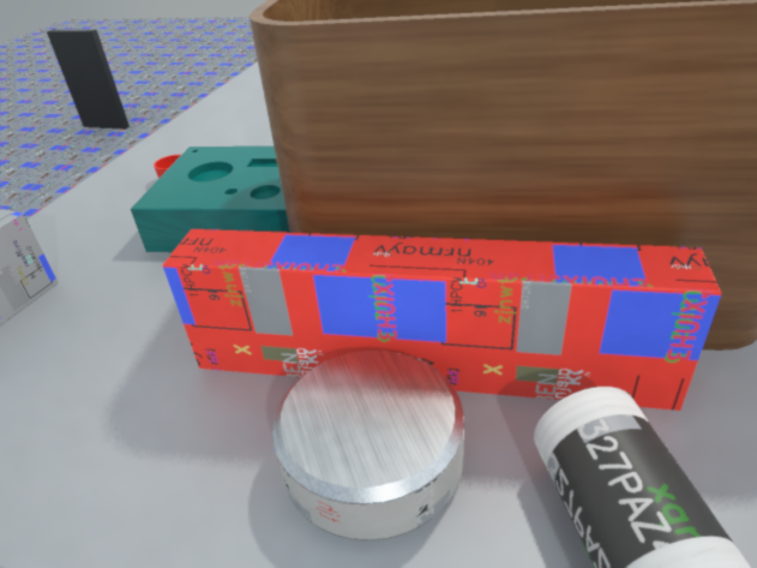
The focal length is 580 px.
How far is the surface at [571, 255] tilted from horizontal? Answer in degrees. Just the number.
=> 0
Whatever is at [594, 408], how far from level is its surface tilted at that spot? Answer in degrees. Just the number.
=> 10
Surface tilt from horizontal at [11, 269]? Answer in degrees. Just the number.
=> 90
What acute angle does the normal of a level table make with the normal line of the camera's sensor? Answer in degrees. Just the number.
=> 53
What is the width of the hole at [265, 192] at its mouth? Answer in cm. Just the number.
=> 2
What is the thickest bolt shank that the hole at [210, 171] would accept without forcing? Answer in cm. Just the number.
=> 4
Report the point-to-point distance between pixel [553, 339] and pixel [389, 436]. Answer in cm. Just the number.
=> 9
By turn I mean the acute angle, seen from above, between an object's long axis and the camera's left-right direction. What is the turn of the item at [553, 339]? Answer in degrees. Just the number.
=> 11
